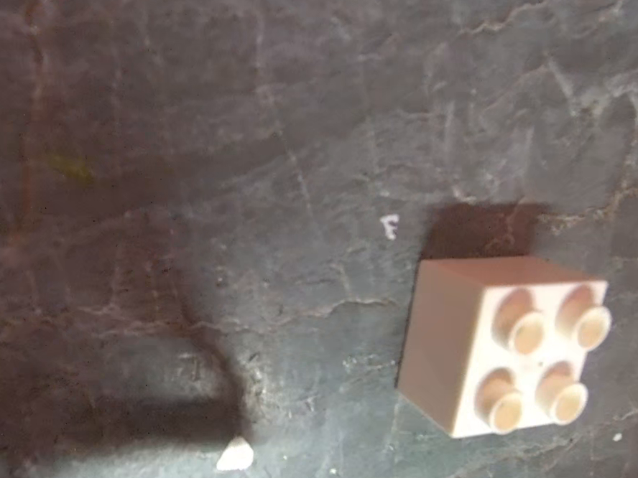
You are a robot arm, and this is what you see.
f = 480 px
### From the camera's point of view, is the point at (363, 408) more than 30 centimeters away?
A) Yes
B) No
B) No

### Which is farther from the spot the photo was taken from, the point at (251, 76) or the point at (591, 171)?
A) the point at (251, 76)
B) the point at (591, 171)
B) the point at (591, 171)

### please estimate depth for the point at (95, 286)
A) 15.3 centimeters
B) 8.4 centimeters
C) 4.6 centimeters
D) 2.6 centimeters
B) 8.4 centimeters

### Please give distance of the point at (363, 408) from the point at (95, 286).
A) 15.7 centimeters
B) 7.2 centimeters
B) 7.2 centimeters

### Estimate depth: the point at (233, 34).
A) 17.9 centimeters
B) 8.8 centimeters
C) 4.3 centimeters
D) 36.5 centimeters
B) 8.8 centimeters

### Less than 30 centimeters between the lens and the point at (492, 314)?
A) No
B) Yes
B) Yes

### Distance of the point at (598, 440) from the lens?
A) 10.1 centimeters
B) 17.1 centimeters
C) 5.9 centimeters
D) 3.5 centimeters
B) 17.1 centimeters

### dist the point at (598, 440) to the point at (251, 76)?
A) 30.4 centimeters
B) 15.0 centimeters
B) 15.0 centimeters

